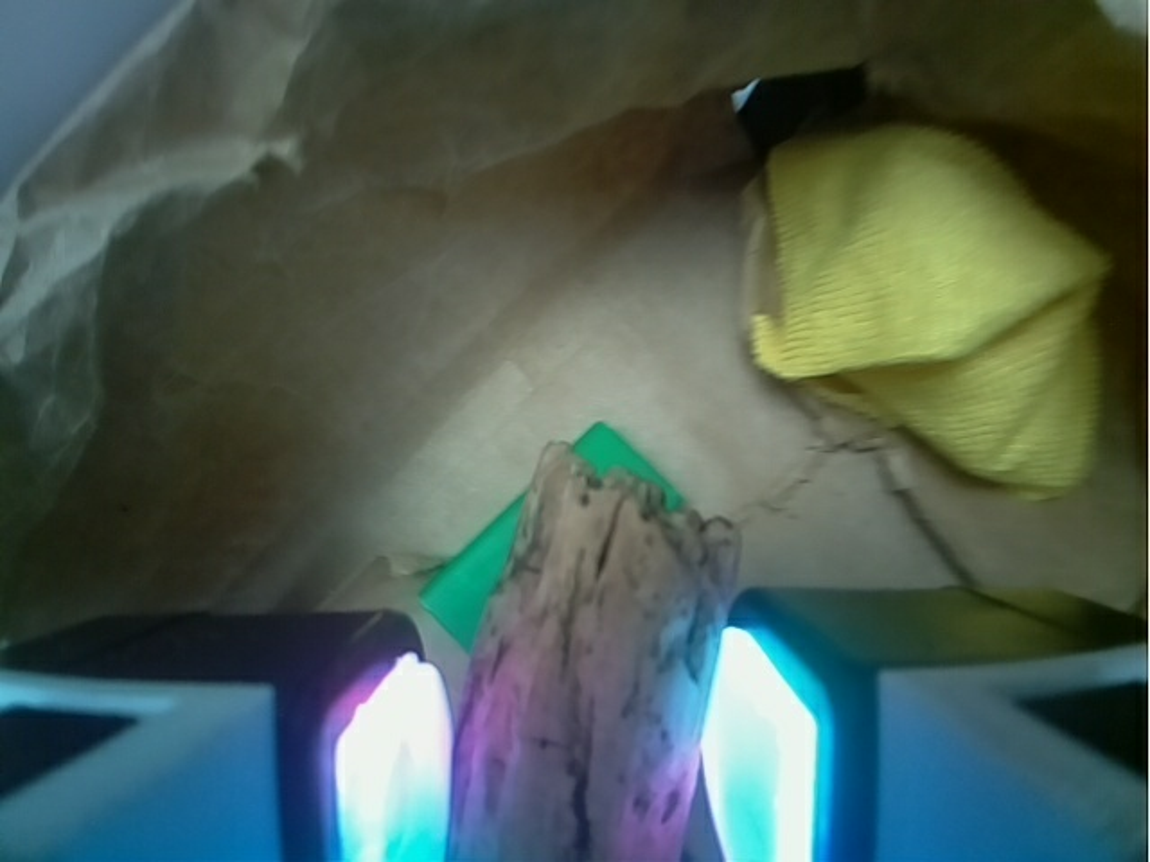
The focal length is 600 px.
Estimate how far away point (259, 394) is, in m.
0.131
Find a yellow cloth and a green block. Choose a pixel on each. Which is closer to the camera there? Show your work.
Yellow cloth: at (937, 309), depth ≈ 10.5 cm
Green block: at (464, 582), depth ≈ 13.6 cm
Compare the depths: 10.5 < 13.6
Closer to the camera: yellow cloth
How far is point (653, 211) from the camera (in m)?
0.163
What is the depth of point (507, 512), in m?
0.138
